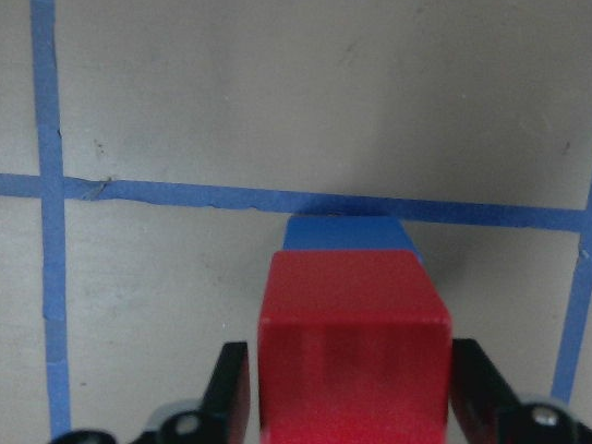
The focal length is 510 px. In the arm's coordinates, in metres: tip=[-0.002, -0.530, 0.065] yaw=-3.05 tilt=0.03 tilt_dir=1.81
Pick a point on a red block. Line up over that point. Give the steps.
Red block: at (352, 358)
Spot straight below the gripper: (348, 364)
Offset right in the picture: about 0.000 m
Offset up in the picture: about 0.017 m
Picture right, in the arm's axes = (cos(yaw), sin(yaw)) = (cos(-3.05), sin(-3.05)) = (-0.996, -0.091)
Picture up, in the arm's axes = (-sin(yaw), cos(yaw)) = (0.091, -0.996)
Move = offset right * picture right + offset up * picture up = 0.000 * (-0.996, -0.091) + 0.017 * (0.091, -0.996) = (0.002, -0.017) m
Target = tip + move = (-0.002, -0.530) + (0.002, -0.017) = (0.000, -0.547) m
Length of the move = sqrt(0.002^2 + (-0.017)^2) = 0.017 m
Lined up before moving (within 0.02 m)? 0.017 < 0.02, so yes
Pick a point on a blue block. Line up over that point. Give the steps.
Blue block: at (347, 232)
Spot straight below the gripper: (348, 364)
Offset right in the picture: about 0.003 m
Offset up in the picture: about 0.033 m
Picture right, in the arm's axes = (cos(yaw), sin(yaw)) = (cos(-3.05), sin(-3.05)) = (-0.996, -0.091)
Picture up, in the arm's axes = (-sin(yaw), cos(yaw)) = (0.091, -0.996)
Move = offset right * picture right + offset up * picture up = 0.003 * (-0.996, -0.091) + 0.033 * (0.091, -0.996) = (0.000, -0.033) m
Target = tip + move = (-0.002, -0.530) + (0.000, -0.033) = (-0.002, -0.563) m
Length of the move = sqrt(0.000^2 + (-0.033)^2) = 0.033 m
Lined up before moving (within 0.02 m)? 0.033 >= 0.02, so no
